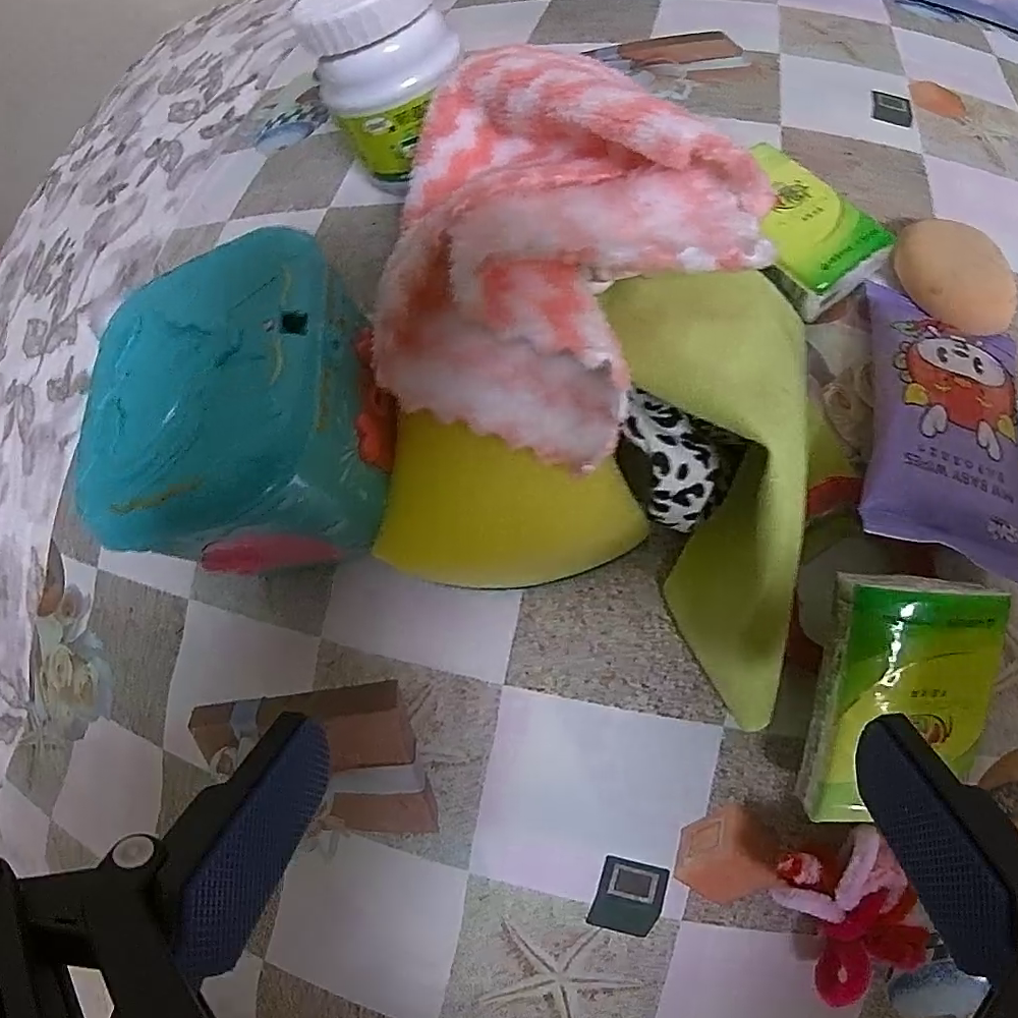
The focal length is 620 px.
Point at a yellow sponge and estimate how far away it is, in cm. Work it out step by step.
Pixel: (481, 513)
Edge pixels: (390, 487), (633, 547)
Apparent size = √((633 − 390)² + (547 − 487)²) = 250 px
Physical size ≈ 7.1 cm
Distance from the camera = focal length × physical size / apparent size = 620 × 7.1 / 250 = 17.6 cm
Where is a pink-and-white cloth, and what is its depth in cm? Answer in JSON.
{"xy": [554, 182], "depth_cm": 14.4}
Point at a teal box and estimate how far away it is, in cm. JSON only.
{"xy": [237, 426], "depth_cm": 12.0}
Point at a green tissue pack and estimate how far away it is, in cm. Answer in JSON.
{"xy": [916, 646], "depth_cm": 13.3}
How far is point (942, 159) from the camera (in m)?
0.21
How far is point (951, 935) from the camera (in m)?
0.06
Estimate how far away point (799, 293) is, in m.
0.18
